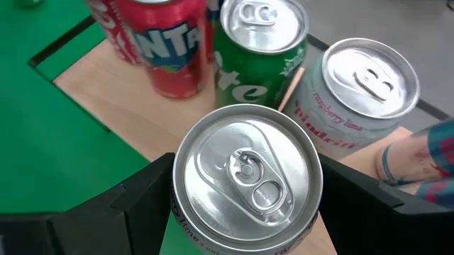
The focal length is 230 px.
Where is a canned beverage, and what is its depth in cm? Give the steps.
Pixel: (248, 178)
Edges: (172, 177), (322, 181)
Size in the image = sqrt((322 - 172)^2 + (181 - 177)^2) = 150 px
True size: about 5.6 cm
Distance = focal length * true size / size in the image = 230 * 5.6 / 150 = 8.6 cm
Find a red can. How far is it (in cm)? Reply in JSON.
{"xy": [166, 22], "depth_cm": 15.3}
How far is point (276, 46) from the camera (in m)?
0.133
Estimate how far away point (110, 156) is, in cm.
37.4
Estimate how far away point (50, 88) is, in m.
0.417
